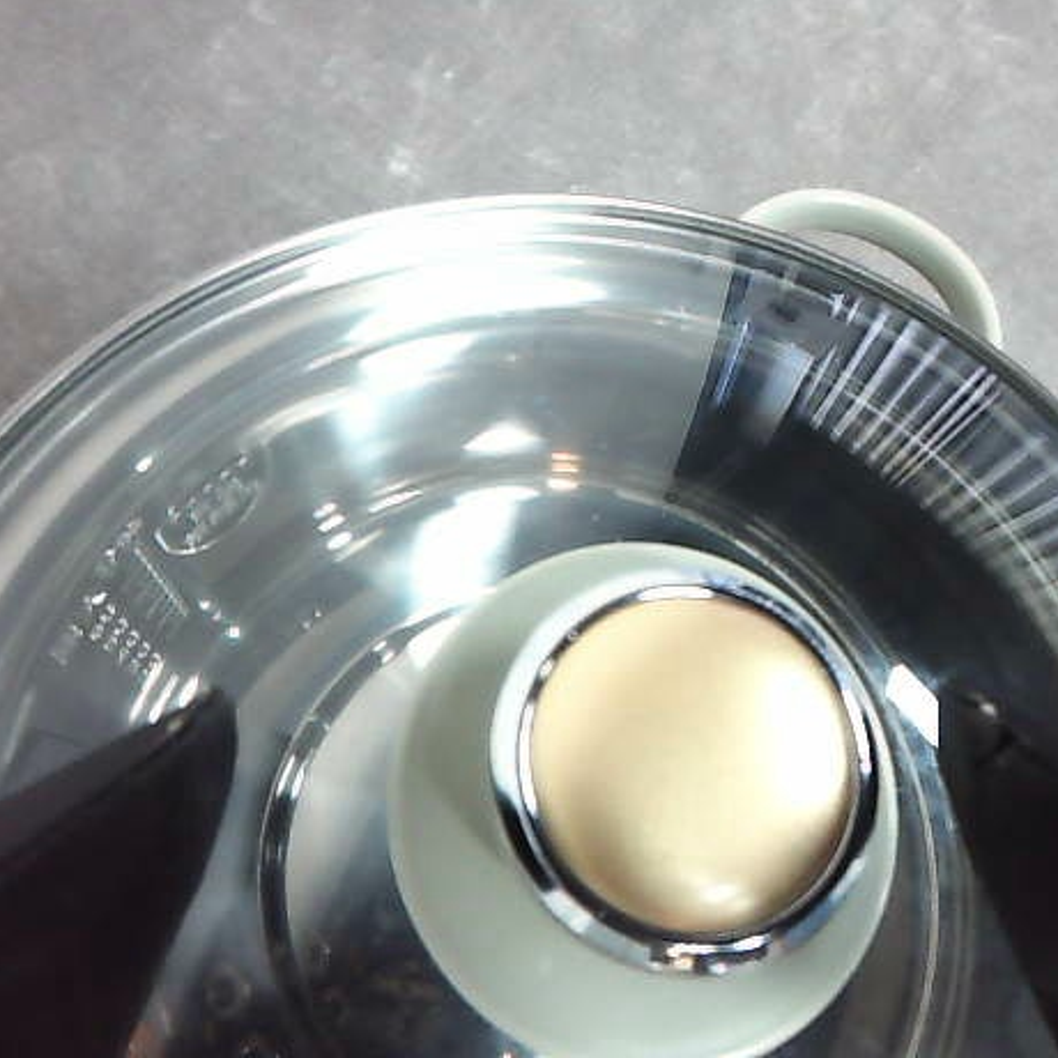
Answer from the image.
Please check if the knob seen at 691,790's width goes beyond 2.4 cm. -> yes
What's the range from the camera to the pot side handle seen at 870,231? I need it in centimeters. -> approximately 25.2 cm
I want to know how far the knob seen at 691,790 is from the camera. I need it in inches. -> approximately 4.9 in
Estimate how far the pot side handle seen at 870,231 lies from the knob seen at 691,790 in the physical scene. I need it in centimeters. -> approximately 17.2 cm
